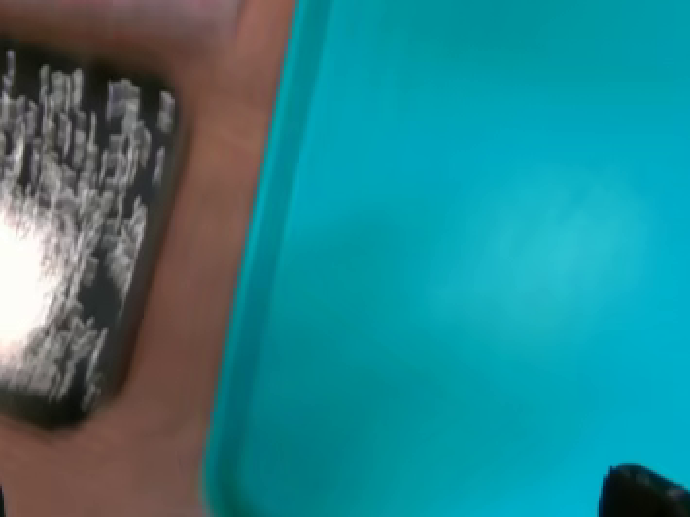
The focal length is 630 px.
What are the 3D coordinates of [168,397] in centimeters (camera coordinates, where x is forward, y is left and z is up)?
(32.8, 9.4, -7.4)

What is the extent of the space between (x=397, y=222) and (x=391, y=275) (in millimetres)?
26

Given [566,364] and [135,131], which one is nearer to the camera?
[566,364]

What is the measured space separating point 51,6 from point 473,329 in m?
0.285

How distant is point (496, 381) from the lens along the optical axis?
0.312 metres

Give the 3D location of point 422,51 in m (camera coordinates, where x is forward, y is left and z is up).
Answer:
(0.322, -0.038, 0.104)

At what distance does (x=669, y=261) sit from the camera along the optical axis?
0.308 meters

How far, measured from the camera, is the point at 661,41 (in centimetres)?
31.2

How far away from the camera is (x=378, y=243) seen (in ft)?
1.050

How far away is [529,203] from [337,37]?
0.128m

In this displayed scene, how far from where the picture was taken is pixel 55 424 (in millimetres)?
333

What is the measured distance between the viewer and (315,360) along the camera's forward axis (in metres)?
0.320

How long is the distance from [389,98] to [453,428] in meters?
0.168

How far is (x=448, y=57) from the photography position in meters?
0.321

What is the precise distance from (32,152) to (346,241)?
180 millimetres

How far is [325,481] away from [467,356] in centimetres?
9.5

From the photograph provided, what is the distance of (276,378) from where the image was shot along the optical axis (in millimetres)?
322

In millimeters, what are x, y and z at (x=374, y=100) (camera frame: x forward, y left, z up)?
(323, -14, 80)

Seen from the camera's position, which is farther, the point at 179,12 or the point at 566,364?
the point at 179,12

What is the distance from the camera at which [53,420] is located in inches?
12.93
